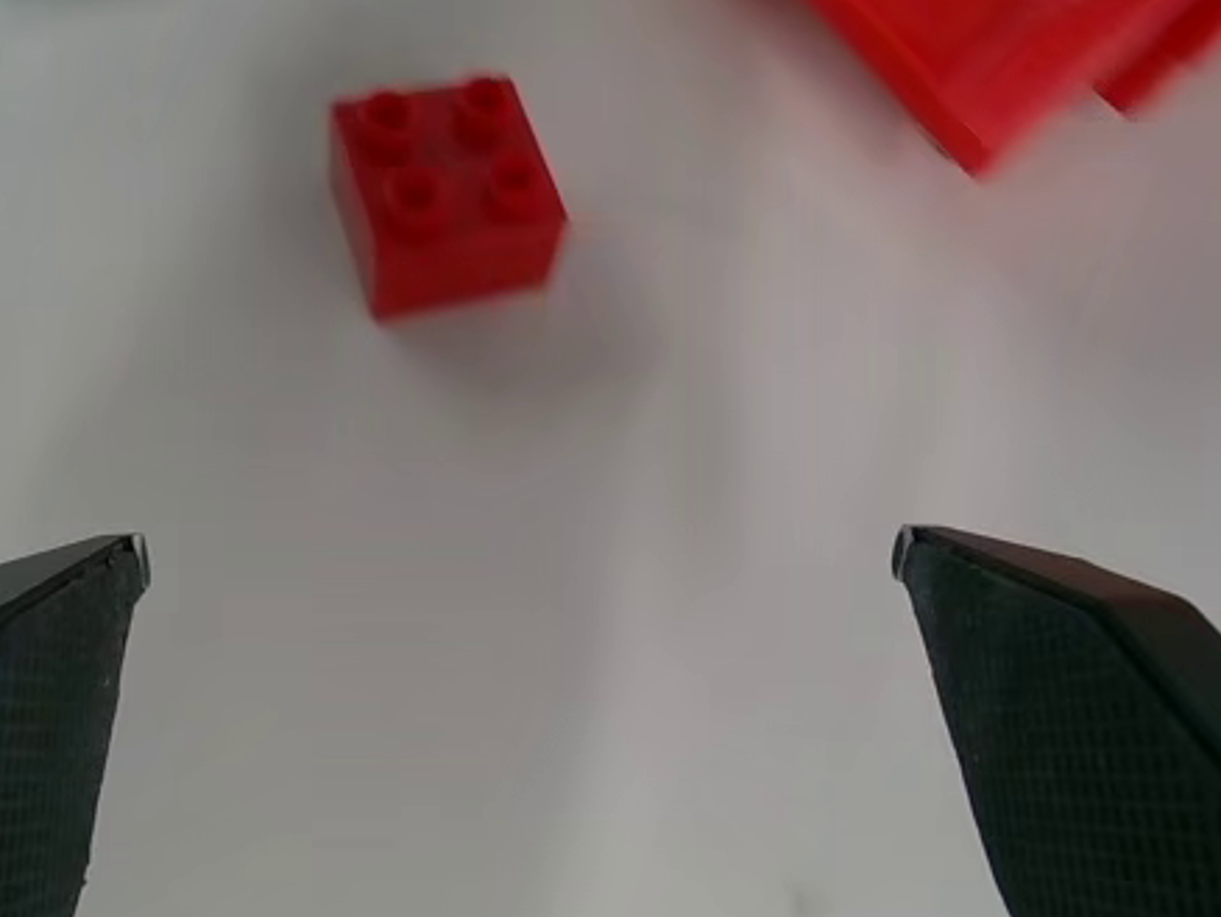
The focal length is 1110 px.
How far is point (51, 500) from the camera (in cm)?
16.6
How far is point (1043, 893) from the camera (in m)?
0.078
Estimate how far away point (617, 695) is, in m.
0.163
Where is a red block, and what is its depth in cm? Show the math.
Position in the image: (444, 190)
Opposite edges: (425, 86), (472, 301)
Apparent span = sqrt((472 - 425)^2 + (301 - 86)^2) = 220 px
Physical span: about 3.5 cm
Distance = focal length * physical span / apparent span = 1110 * 3.5 / 220 = 17.7 cm
